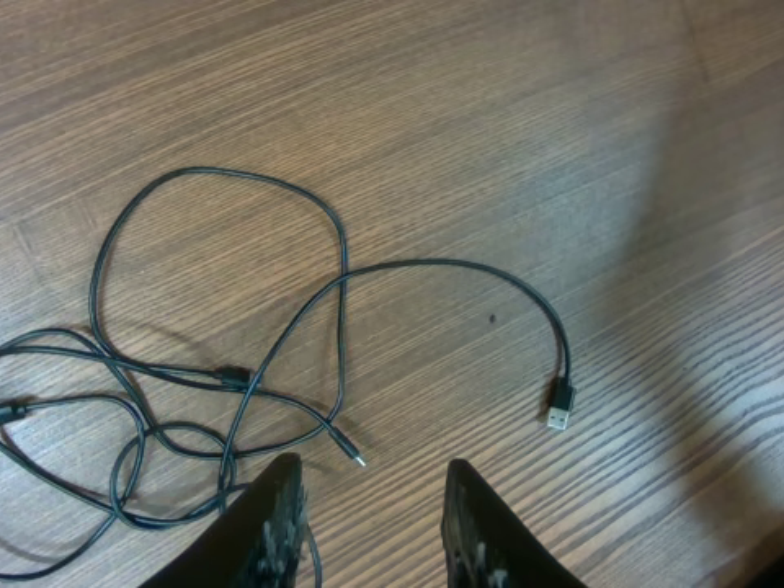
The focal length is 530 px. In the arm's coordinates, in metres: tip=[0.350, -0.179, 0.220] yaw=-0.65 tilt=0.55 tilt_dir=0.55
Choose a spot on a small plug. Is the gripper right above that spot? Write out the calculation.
Small plug: at (562, 394)
Going straight down, the gripper lands at: (294, 370)
Error right in the picture ≈ 0.178 m
Error up in the picture ≈ -0.018 m
Picture right, in the arm's axes = (cos(yaw), sin(yaw)) = (cos(-0.65), sin(-0.65)) = (0.796, -0.605)
Picture up, in the arm's axes = (-sin(yaw), cos(yaw)) = (0.605, 0.796)
Move = error right * picture right + error up * picture up = 0.178 * (0.796, -0.605) + (-0.018) * (0.605, 0.796) = (0.131, -0.122) m
Target = tip + move = (0.350, -0.179) + (0.131, -0.122) = (0.481, -0.301) m
Distance to move = sqrt(0.131^2 + (-0.122)^2) = 0.179 m
Lined up (within 0.02 m)? 0.179 >= 0.02, so no
